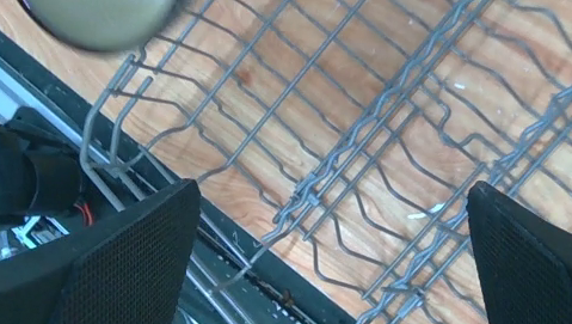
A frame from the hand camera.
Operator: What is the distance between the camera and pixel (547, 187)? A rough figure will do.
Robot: 379 mm
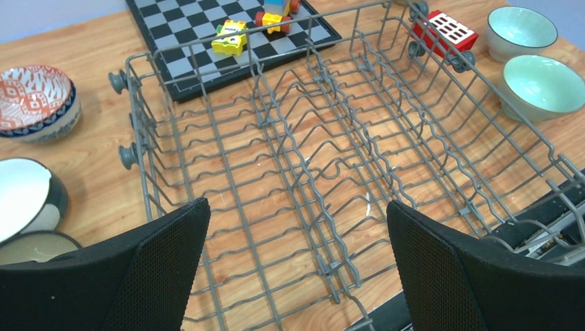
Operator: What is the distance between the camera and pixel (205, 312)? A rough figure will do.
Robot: 331 mm
